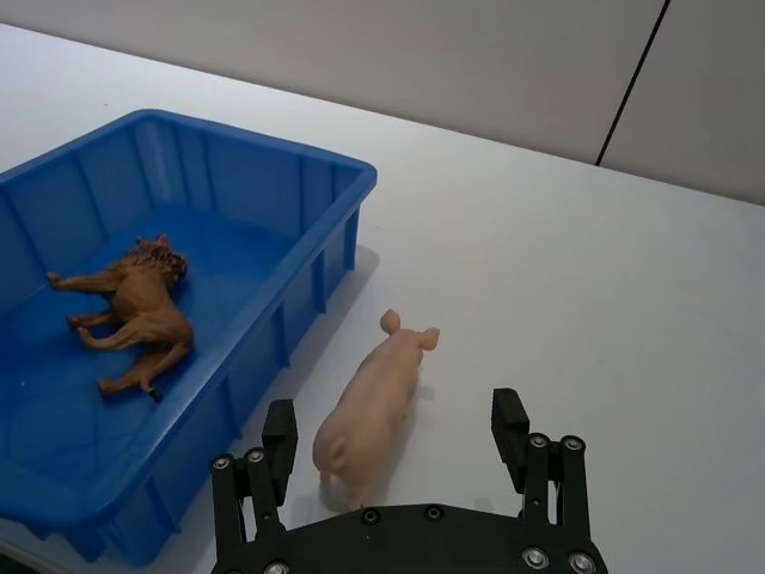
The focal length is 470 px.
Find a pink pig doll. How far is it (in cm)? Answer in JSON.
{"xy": [372, 407], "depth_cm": 19.4}
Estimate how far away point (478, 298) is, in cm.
32.4
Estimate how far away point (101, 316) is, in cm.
25.5
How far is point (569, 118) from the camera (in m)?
0.484
